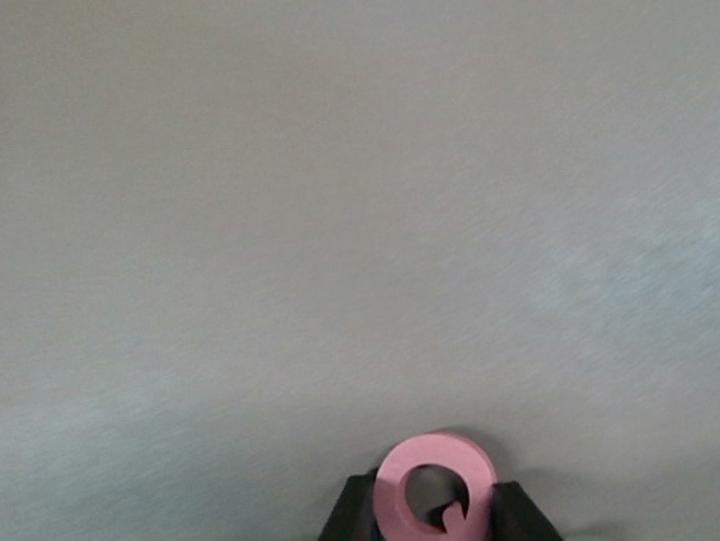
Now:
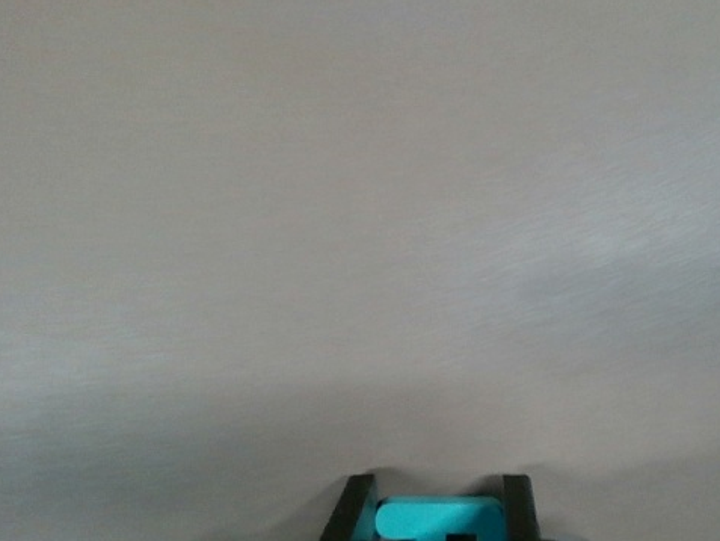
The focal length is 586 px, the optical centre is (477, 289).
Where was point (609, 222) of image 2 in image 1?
[637, 400]
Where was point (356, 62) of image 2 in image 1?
[361, 257]
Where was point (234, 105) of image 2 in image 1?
[244, 315]
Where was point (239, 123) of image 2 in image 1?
[250, 333]
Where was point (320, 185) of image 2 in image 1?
[334, 390]
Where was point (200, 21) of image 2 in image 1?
[206, 234]
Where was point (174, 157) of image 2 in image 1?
[190, 376]
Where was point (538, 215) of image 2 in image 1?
[560, 400]
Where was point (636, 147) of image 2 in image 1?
[660, 314]
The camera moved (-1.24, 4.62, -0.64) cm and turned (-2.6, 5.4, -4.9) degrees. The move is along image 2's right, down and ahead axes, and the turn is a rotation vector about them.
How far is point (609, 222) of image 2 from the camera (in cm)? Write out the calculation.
In image 1: (637, 400)
Lens distortion: small
With the camera's turn undone = (637, 400) rotated by (2.6, -5.4, 4.9) degrees = (569, 381)
Shift in y = 381 - 222 = 159 px
Pixels from centre = 381 - 289 = 92 px
Depth = (focal length · move down - pixels from centre · move ahead) / shift = (586 · 4.62 - 92 · (-0.64)) / 159 = (2707.32 - (-58.88)) / 159 = 2766.2 / 159 = 17.4 cm
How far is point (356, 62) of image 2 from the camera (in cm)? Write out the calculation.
In image 1: (361, 257)
Lens distortion: small
With the camera's turn undone = (361, 257) rotated by (2.6, -5.4, 4.9) degrees = (306, 217)
Shift in y = 217 - 62 = 155 px
Pixels from centre = 217 - 289 = -72 px
Depth = (focal length · move down - pixels from centre · move ahead) / shift = (586 · 4.62 - (-72) · (-0.64)) / 155 = (2707.32 - 46.08) / 155 = 2661.24 / 155 = 17.2 cm
